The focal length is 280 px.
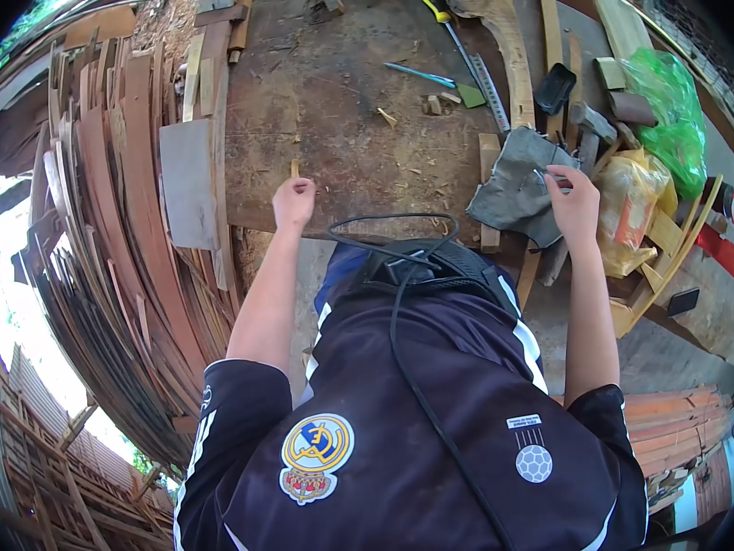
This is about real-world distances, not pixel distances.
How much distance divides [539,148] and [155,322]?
2.485 metres

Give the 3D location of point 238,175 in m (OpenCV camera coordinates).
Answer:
(-0.317, -0.250, 0.616)

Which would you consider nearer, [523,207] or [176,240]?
[523,207]

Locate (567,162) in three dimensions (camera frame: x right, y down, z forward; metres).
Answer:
(0.369, -0.210, 0.390)

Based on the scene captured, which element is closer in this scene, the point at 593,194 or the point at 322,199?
the point at 593,194

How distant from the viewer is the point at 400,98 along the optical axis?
1.491 ft

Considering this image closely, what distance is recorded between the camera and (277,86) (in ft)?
1.597

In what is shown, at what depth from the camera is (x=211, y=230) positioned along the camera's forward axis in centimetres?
56.8

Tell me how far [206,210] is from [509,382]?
633mm

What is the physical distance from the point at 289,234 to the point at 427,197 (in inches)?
11.08

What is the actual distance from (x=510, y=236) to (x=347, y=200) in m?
0.356

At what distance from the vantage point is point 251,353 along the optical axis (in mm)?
330

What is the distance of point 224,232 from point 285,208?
0.991 ft

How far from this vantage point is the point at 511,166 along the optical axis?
43.4 centimetres

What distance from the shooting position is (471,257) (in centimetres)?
39.6

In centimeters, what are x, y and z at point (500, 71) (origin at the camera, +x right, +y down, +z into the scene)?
(24.9, -37.8, 37.7)

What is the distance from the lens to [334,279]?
22.74 inches

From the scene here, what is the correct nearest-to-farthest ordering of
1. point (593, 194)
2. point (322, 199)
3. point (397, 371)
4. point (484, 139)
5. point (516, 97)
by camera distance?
point (397, 371), point (593, 194), point (516, 97), point (484, 139), point (322, 199)

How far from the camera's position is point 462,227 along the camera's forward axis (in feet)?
1.841

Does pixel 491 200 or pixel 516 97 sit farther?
pixel 491 200

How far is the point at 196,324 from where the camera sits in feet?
6.213

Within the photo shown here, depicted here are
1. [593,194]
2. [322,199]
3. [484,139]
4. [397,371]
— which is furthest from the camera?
[322,199]

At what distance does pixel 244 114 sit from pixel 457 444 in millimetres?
708
